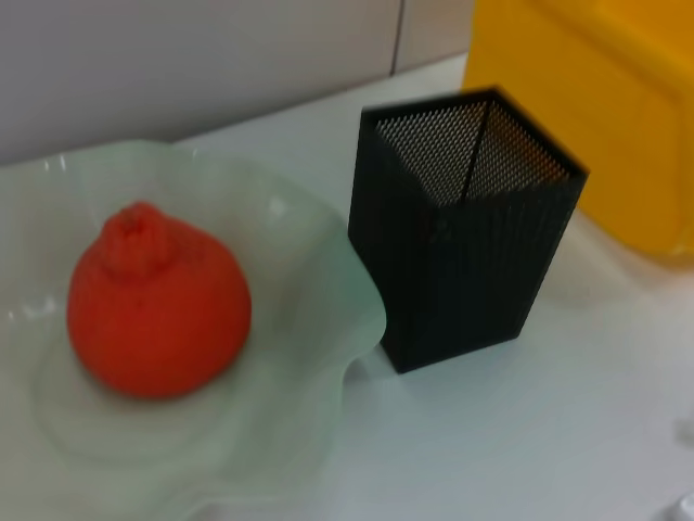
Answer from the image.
Prompt: Calculate the distance from the pale green fruit plate near (324,357) to the orange near (158,304).
Response: 7.3 cm

Prompt: Tell me how far into the scene point (381,490) sits, measured from the camera.
Response: 28.5 cm

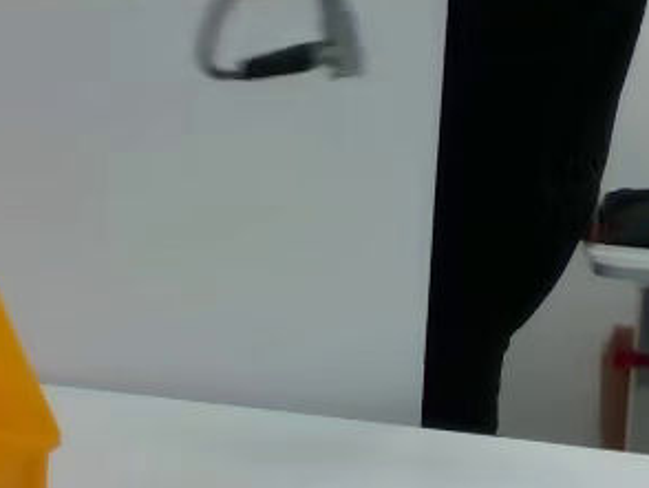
Prompt: Calculate the distance from point (277,314) to point (157,261).
Response: 8.2 cm

Prompt: Tell me how far into the scene point (277,314) sits, measured from the camera.
Response: 83.7 cm

